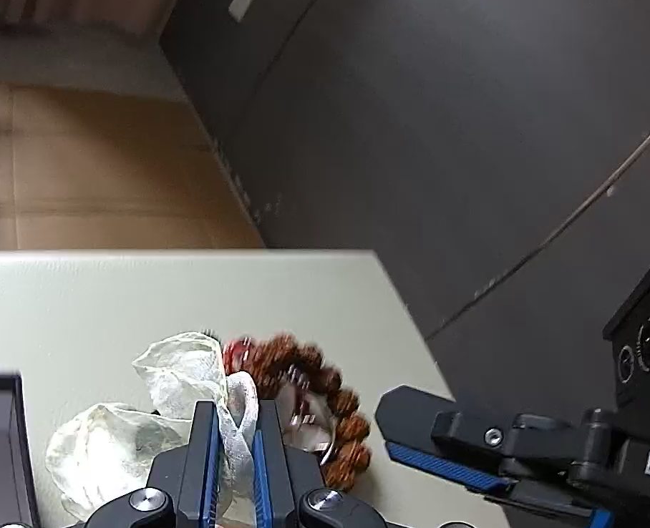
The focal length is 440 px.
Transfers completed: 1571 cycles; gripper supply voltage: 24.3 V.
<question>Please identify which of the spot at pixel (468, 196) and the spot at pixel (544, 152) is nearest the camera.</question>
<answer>the spot at pixel (544, 152)</answer>
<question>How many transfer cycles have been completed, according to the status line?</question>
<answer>According to the status line, 1571 cycles have been completed.</answer>
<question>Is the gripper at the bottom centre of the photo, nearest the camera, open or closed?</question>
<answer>The gripper is partly open, with thin whitish material between its two fingers.</answer>
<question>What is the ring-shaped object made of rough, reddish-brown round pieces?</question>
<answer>It is a beaded bracelet.</answer>
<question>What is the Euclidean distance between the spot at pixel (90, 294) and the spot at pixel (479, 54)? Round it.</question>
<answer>about 71 cm</answer>
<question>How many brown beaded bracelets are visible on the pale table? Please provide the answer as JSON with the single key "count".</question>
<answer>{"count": 1}</answer>
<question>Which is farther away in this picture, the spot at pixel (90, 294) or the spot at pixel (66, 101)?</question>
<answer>the spot at pixel (66, 101)</answer>
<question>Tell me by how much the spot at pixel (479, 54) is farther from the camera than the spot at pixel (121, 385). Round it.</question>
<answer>about 47 cm</answer>
